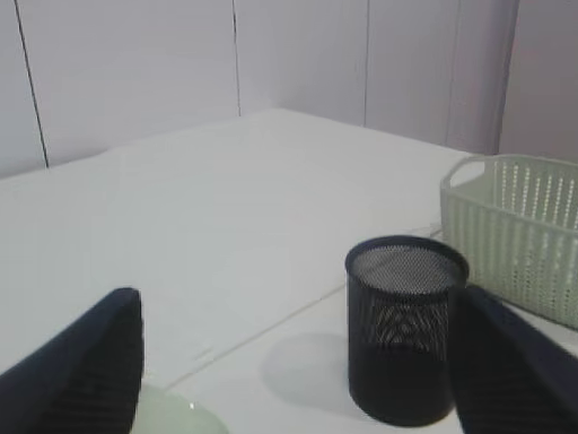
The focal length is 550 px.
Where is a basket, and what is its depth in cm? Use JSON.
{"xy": [551, 237], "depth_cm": 44.7}
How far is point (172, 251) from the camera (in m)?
0.619
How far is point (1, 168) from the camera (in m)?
0.862
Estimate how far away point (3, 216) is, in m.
0.718
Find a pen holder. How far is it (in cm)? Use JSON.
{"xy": [404, 327], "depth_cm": 35.4}
